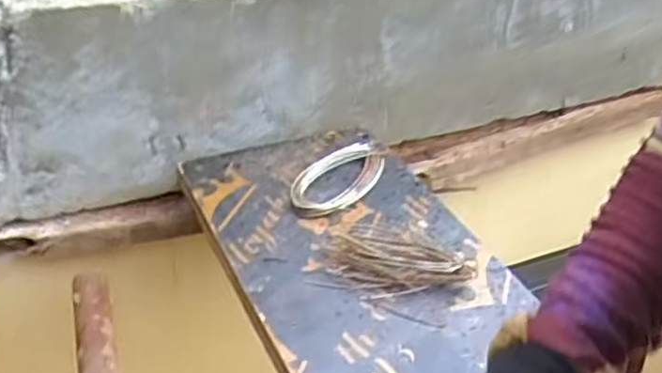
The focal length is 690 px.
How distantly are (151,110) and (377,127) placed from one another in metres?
0.356

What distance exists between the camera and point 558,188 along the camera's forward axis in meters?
1.412

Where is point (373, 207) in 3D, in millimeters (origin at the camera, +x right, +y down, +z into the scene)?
(57, 28, 922)

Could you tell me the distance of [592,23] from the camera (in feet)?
3.957

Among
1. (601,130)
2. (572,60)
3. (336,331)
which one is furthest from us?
(601,130)

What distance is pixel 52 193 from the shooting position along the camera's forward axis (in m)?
0.966

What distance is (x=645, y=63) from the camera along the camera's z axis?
1289 mm

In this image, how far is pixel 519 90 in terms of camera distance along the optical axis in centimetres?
121.2

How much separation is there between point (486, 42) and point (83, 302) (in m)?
0.734

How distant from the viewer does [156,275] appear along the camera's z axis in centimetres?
101.4

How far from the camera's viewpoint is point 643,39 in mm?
1256

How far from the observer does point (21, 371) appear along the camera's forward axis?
1.109 metres

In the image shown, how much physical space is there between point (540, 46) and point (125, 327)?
82.1 cm

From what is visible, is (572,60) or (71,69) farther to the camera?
(572,60)

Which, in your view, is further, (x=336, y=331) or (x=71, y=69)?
(x=71, y=69)

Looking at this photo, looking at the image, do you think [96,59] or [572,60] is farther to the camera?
[572,60]

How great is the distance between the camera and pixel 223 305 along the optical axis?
1074 millimetres

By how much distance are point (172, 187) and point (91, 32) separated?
264 millimetres

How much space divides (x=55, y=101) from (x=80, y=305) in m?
0.271

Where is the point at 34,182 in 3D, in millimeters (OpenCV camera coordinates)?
(-407, -5, 950)

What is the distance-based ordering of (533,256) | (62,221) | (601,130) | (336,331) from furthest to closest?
(533,256), (601,130), (62,221), (336,331)

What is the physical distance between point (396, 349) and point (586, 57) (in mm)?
775

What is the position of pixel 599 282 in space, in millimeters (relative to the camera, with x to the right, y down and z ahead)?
(145, 52, 371)
